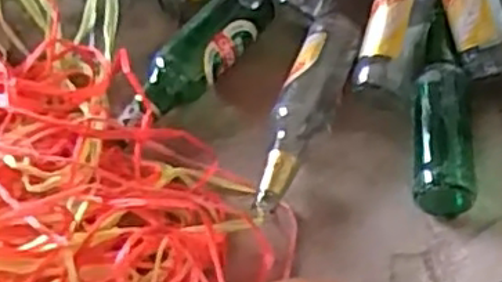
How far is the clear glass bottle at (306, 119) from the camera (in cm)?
88.2
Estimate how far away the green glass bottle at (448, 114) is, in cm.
88.8
